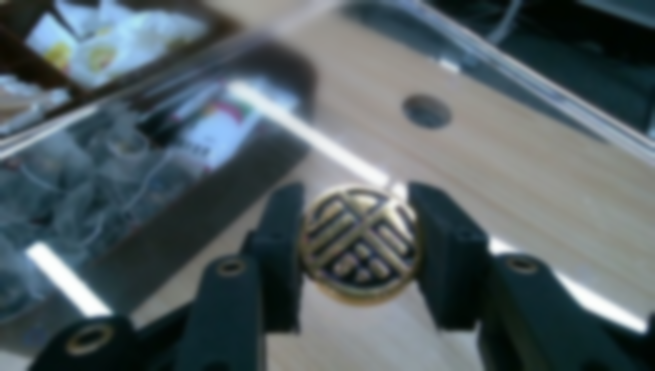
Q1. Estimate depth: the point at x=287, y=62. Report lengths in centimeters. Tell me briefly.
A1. Approximately 27.4 cm.

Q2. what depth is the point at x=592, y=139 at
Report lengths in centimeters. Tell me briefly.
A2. About 33.0 cm from the camera.

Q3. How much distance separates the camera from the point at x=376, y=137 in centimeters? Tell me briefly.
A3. It's 30.6 cm away.

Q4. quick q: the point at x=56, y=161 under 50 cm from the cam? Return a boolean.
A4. true

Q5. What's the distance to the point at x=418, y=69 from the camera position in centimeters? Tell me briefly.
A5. It's roughly 37.5 cm from the lens.

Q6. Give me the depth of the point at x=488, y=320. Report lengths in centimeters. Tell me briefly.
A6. Approximately 7.0 cm.

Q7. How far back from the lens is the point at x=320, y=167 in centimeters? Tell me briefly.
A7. 28.0 cm.

